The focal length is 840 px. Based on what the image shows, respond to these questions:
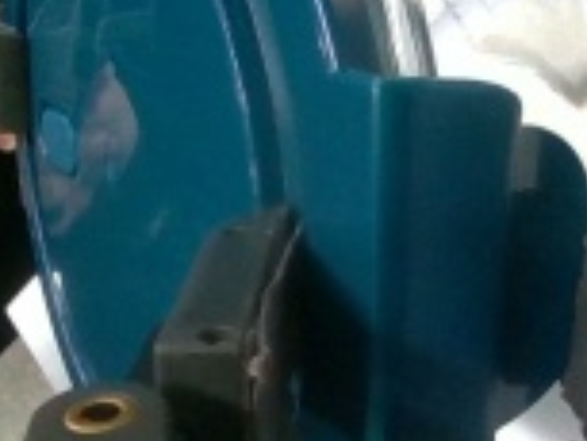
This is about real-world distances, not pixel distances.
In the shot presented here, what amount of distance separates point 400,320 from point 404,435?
0.043ft

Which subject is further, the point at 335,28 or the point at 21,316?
the point at 21,316

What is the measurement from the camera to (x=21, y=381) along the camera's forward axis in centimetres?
160.9

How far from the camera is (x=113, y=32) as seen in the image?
0.149 m

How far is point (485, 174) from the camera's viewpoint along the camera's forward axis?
8.6 centimetres

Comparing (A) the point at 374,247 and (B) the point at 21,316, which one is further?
(B) the point at 21,316

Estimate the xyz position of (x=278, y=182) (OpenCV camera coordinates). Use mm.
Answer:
(-2, -5, 101)

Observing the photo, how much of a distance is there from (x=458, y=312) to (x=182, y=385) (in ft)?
0.108

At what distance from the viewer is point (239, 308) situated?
0.074 meters

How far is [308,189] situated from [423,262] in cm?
1.6

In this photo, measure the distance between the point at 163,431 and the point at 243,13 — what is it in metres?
0.055

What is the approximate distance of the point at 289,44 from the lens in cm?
9.3

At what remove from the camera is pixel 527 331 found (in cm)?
9.7

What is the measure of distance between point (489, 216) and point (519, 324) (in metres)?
0.017

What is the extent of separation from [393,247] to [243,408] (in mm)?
24

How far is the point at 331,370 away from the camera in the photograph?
0.300ft

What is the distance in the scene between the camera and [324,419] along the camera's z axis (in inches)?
3.68

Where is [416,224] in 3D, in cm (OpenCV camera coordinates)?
(1.3, 0.0, 8.4)

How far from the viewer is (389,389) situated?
0.285 feet

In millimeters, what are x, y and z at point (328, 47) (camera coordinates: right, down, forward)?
(4, -18, 87)
